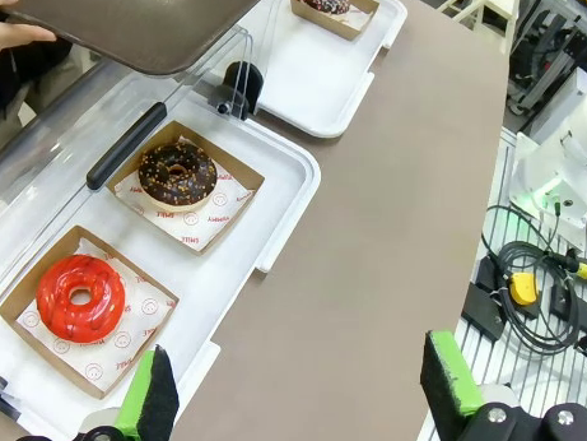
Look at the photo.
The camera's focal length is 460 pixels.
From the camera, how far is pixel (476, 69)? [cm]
86.1
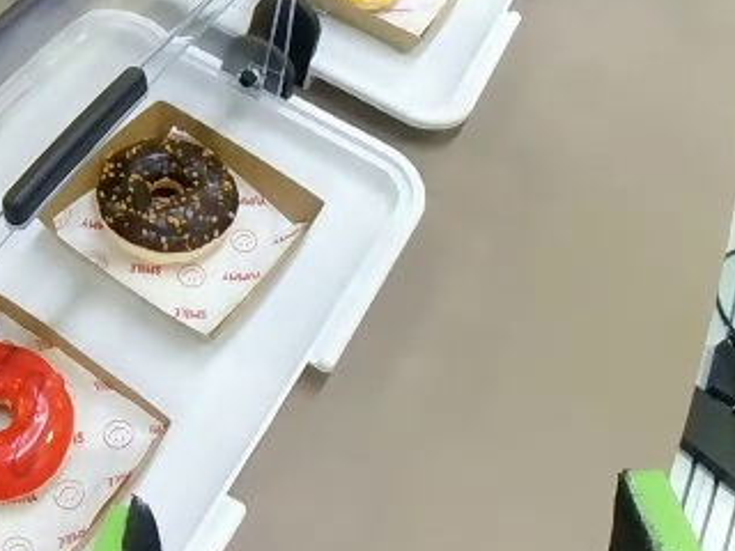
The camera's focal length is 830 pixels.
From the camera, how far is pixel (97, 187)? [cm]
51.5
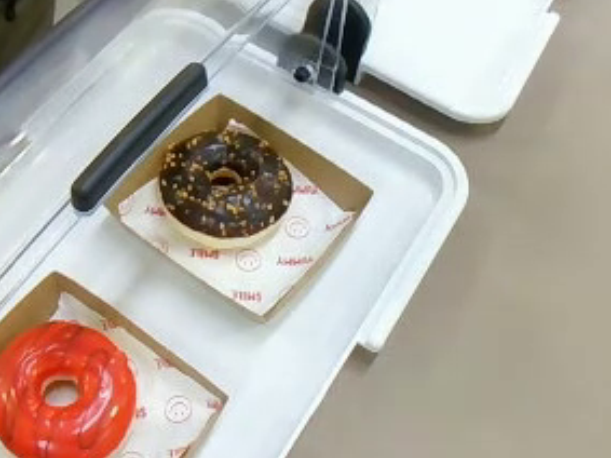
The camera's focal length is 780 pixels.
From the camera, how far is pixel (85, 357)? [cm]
45.3
